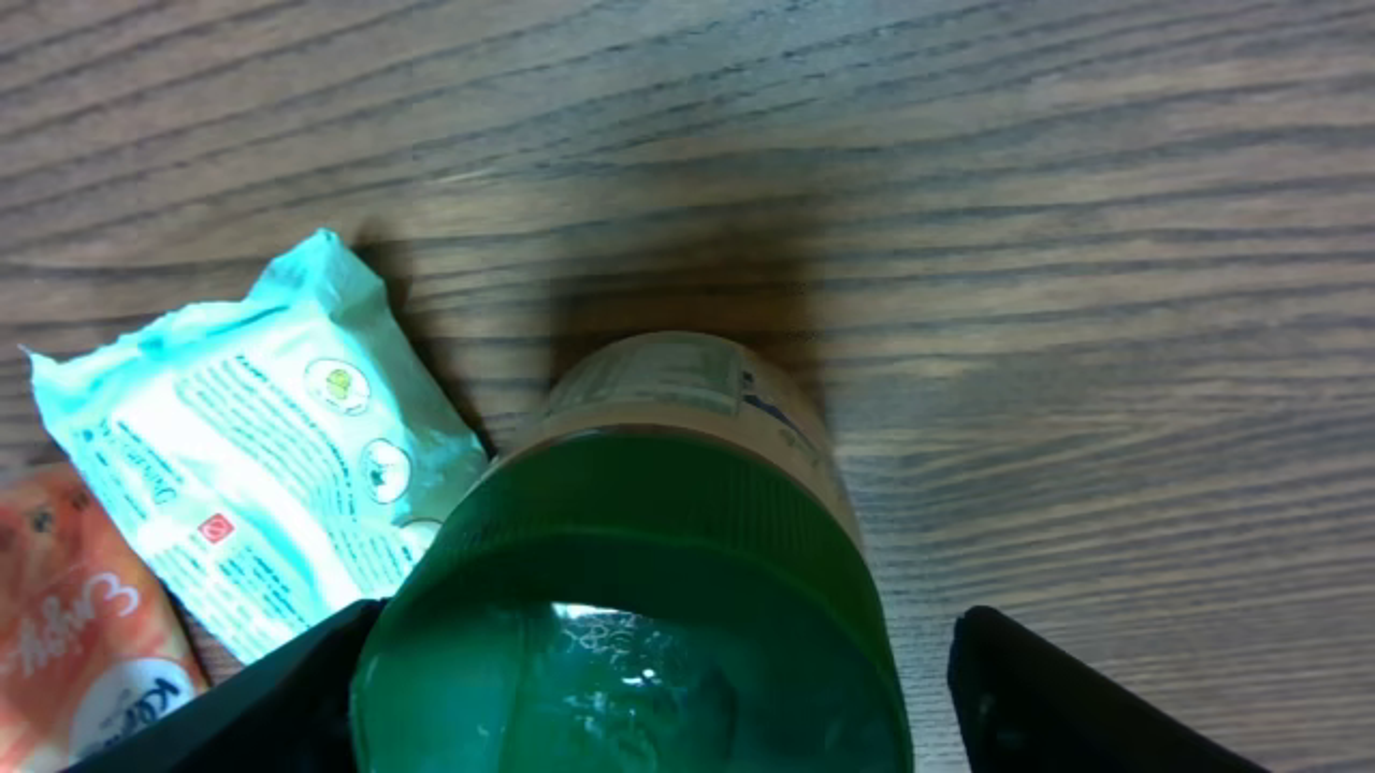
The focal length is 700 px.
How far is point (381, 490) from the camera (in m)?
0.137
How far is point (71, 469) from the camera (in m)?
0.165
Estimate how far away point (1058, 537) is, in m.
0.156
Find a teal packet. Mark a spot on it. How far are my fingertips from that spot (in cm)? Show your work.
Where the fingertips would meet: pixel (679, 640), depth ≈ 9.5 cm
Teal packet: pixel (269, 443), depth ≈ 13.5 cm
Forward = object depth − fingertip depth = 13.5 − 9.5 = 4.0 cm
Right of the fingertips ≈ -8.0 cm
Down from the fingertips ≈ -2.3 cm
Total distance = √(forward² + right² + down²) = √(4.0² + (-8.0)² + (-2.3)²) = 9.2 cm
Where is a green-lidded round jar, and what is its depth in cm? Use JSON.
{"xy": [632, 630], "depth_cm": 6.5}
